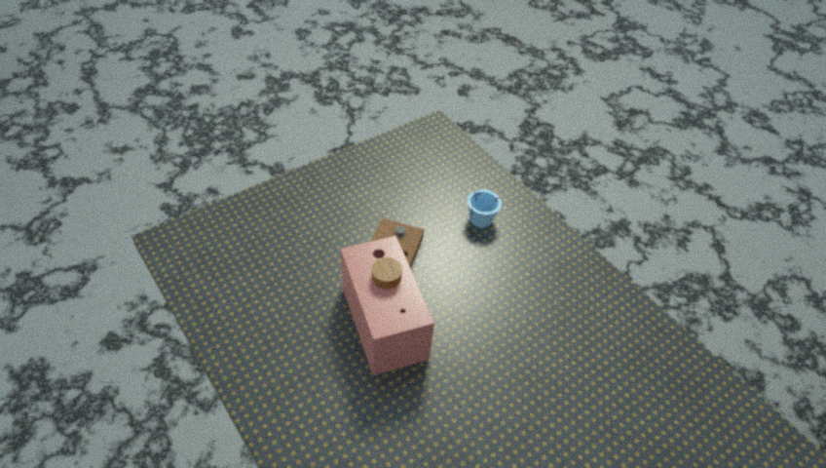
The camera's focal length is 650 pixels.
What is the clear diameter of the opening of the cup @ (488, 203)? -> approximately 3.9 cm
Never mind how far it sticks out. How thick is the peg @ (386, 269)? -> approximately 3.5 cm
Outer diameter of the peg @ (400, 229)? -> approximately 1.3 cm
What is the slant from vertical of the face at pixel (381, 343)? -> approximately 0 degrees
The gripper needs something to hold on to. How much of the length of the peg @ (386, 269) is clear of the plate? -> approximately 1.5 cm
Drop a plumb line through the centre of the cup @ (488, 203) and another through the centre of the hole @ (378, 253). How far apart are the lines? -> approximately 19.4 cm
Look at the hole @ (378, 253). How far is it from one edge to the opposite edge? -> approximately 1.5 cm
